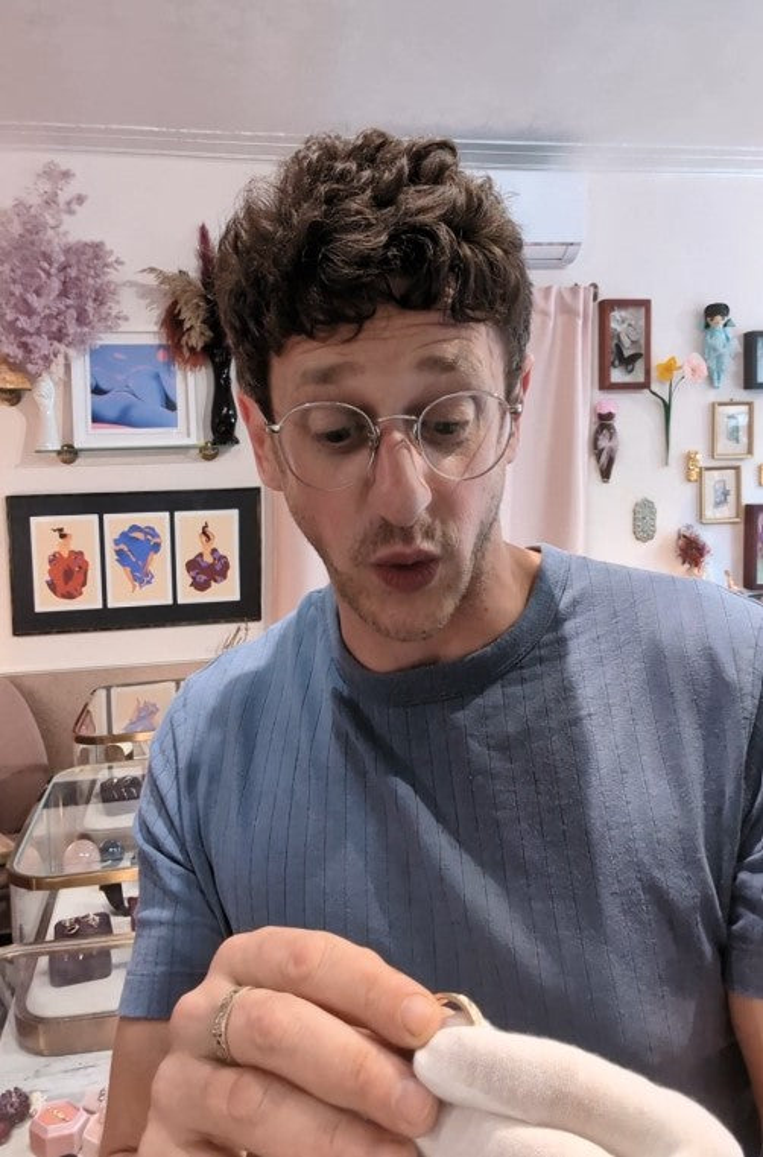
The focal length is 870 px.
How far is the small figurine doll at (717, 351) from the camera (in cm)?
358.0
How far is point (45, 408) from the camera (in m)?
3.193
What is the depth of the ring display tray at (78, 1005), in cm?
140.3
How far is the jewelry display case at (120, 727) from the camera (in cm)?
299.3
